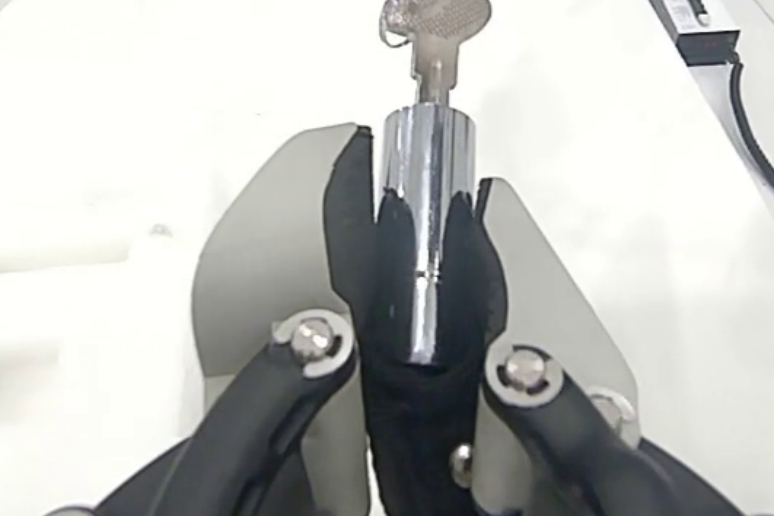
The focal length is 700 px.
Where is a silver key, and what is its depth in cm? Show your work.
Pixel: (438, 6)
Endpoints: (384, 6), (468, 38)
Apparent size = √((468 - 384)² + (38 - 6)²) = 90 px
Actual size ≈ 1.9 cm
Depth = focal length · actual size / apparent size = 700 · 1.9 / 90 = 14.8 cm
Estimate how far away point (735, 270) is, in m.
0.420
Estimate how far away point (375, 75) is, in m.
0.562
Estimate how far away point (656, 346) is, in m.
0.386
